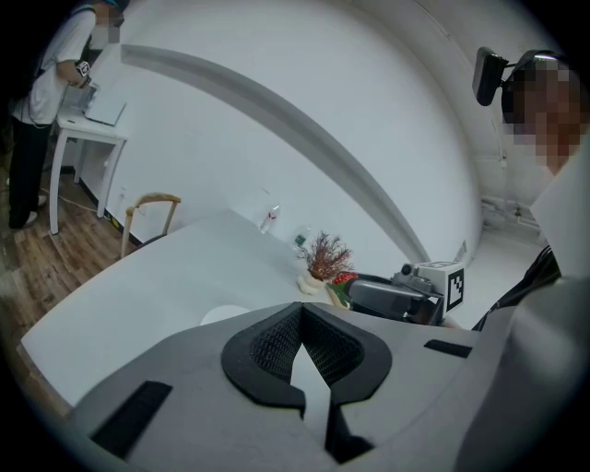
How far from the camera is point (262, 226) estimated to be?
86.6cm

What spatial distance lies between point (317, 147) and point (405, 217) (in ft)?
2.74

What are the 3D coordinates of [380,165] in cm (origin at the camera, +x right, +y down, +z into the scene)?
(53.9, -45.6, 77.3)

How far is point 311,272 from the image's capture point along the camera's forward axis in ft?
1.78

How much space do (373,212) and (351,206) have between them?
21.4cm

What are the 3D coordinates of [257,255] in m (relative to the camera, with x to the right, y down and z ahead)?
(-0.168, 0.087, 0.573)

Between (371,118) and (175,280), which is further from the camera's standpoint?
(371,118)

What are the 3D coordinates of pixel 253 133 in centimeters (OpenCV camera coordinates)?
(-26.9, -63.6, 73.1)

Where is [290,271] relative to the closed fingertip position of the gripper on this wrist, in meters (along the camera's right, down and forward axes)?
(-0.039, 0.117, 0.534)

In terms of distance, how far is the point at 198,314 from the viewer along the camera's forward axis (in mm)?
207

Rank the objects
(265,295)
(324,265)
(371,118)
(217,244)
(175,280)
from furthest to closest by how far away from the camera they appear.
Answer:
(371,118), (324,265), (217,244), (265,295), (175,280)

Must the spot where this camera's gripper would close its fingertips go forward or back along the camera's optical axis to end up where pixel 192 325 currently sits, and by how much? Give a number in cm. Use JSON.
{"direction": "forward", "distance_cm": 7.1}

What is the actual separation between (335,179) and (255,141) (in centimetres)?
57.3

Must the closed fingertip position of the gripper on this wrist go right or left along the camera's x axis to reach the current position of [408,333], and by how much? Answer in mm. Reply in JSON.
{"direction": "right", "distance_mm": 47}

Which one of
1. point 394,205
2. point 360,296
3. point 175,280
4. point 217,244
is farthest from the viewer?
point 394,205

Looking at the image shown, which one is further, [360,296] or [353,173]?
[353,173]

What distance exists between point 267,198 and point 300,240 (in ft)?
1.15

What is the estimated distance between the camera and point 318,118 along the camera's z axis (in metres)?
0.64

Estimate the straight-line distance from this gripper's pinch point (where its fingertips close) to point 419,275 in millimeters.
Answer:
188

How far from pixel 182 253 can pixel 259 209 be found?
2.071 feet

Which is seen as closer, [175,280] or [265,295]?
[175,280]

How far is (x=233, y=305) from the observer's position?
0.27 m

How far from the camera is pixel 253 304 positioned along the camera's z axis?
0.33 m

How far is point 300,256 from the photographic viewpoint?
36.45 inches

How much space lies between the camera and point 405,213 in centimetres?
91.2

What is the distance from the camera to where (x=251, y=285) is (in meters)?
0.39

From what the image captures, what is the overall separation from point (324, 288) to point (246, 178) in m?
0.80
